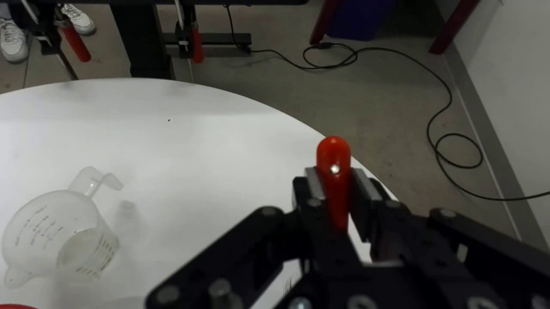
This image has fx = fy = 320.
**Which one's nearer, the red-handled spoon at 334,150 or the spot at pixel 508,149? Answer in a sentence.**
The nearer to the camera, of the red-handled spoon at 334,150 and the spot at pixel 508,149, is the red-handled spoon at 334,150.

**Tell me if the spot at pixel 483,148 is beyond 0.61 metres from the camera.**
yes

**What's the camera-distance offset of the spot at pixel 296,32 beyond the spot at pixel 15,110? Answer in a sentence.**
Behind the spot at pixel 15,110, at a greater camera distance, sits the spot at pixel 296,32, by 1.39 metres.

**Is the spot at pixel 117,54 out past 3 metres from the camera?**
no

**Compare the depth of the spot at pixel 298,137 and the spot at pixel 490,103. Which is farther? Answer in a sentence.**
Seen from the camera, of the spot at pixel 298,137 and the spot at pixel 490,103 the further one is the spot at pixel 490,103.

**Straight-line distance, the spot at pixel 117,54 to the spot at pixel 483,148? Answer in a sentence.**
The spot at pixel 483,148 lies at a distance from the spot at pixel 117,54 of about 1.87 metres.

